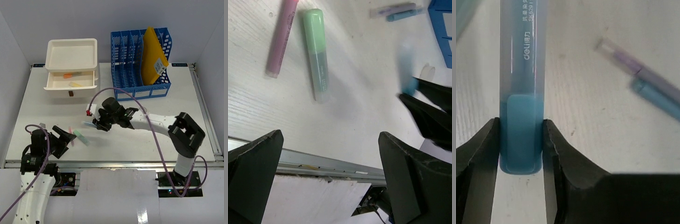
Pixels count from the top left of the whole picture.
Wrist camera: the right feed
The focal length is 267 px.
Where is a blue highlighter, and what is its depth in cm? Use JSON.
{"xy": [522, 31], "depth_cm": 12.7}
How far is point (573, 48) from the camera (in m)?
0.227
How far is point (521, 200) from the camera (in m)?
0.229
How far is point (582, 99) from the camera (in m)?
0.229
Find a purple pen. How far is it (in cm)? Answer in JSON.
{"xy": [655, 82], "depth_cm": 22.4}
